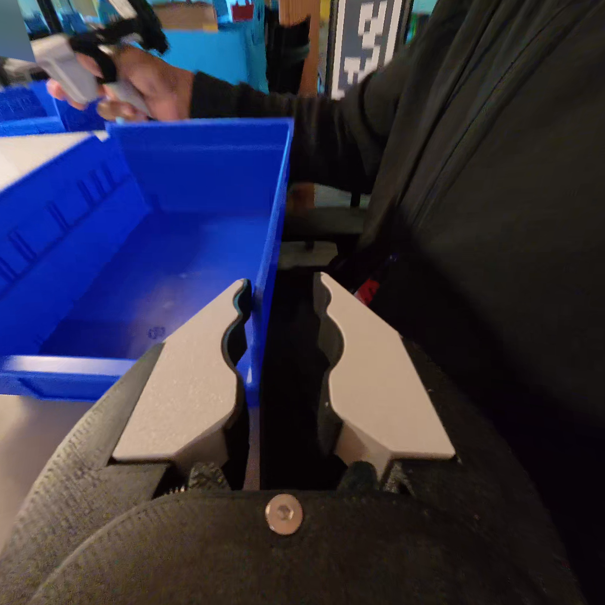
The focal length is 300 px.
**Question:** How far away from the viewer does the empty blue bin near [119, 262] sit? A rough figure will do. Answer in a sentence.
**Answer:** The distance from the camera to the empty blue bin near [119, 262] is 31cm.

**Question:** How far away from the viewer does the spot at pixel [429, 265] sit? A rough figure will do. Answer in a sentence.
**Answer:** The distance from the camera to the spot at pixel [429, 265] is 25cm.

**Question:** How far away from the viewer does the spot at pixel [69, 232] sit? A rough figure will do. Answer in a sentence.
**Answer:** The distance from the camera to the spot at pixel [69, 232] is 26cm.

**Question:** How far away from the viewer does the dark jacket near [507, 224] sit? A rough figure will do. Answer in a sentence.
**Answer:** The distance from the camera to the dark jacket near [507, 224] is 20cm.

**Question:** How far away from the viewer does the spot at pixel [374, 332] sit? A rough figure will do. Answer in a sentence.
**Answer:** The distance from the camera to the spot at pixel [374, 332] is 10cm.

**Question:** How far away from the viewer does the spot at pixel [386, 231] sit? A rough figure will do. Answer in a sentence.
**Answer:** The distance from the camera to the spot at pixel [386, 231] is 31cm.

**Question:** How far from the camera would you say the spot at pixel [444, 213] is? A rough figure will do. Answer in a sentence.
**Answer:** The spot at pixel [444, 213] lies at roughly 24cm from the camera.

